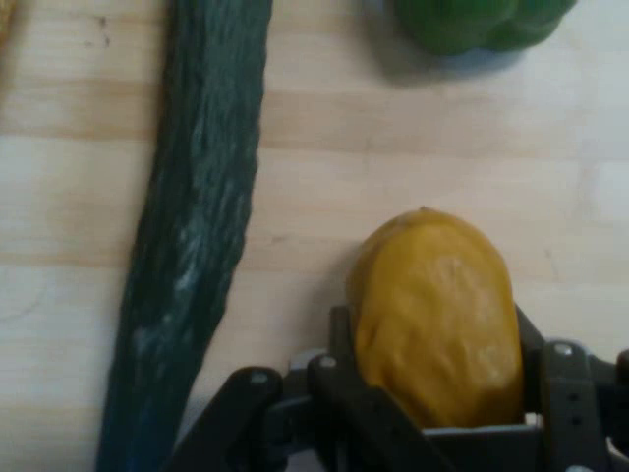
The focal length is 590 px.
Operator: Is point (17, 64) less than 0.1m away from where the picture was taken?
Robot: No.
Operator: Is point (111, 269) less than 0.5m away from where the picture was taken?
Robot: Yes.
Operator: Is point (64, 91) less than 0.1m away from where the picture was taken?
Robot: No.
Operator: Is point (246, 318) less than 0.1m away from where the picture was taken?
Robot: No.
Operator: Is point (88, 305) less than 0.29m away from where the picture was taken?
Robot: Yes.
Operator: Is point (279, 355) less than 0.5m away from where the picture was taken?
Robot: Yes.
